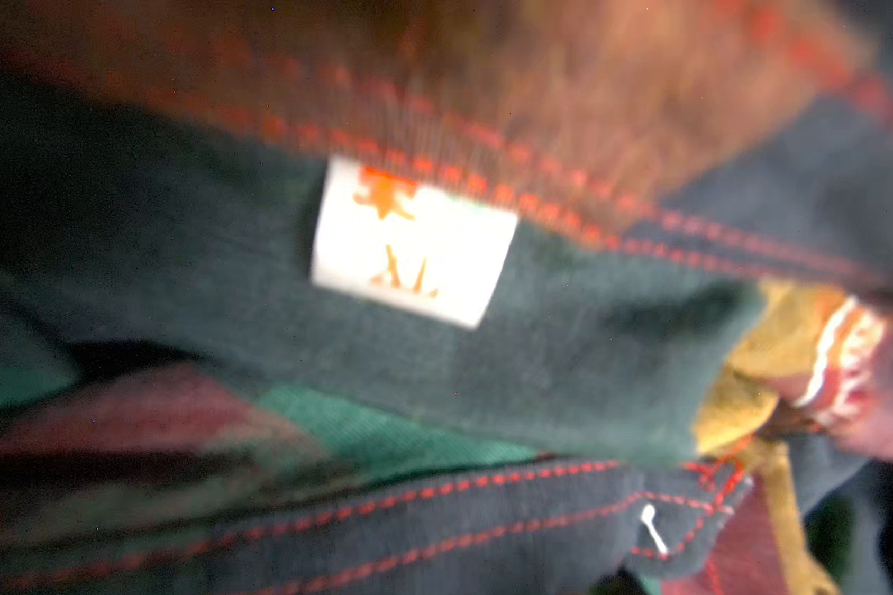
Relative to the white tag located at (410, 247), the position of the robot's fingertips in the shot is lower.
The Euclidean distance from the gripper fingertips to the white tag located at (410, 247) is 7.1cm.
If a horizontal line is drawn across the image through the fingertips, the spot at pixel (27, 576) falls below it.
